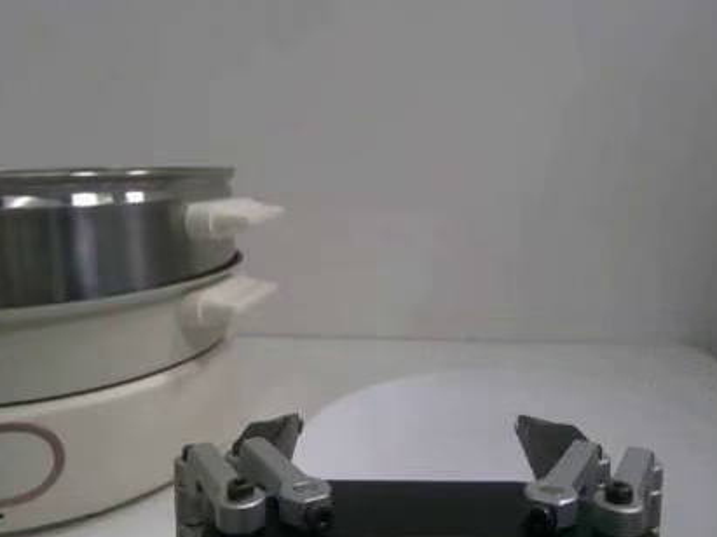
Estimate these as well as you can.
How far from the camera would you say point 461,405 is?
The estimated depth of point 461,405 from the camera is 50.0 cm.

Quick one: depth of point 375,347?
Relative to the camera, point 375,347 sits at a depth of 70.9 cm.

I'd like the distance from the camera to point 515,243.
Point 515,243 lies at roughly 70.7 cm from the camera.

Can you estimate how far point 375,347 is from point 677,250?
Between point 677,250 and point 375,347, the distance is 38.7 cm.

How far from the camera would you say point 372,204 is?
Point 372,204 is at a depth of 71.9 cm.

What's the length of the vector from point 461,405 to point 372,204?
A straight line from point 461,405 to point 372,204 would be 30.4 cm long.

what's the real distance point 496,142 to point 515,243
In the real scene, point 496,142 and point 515,243 are separated by 12.4 cm, point to point.

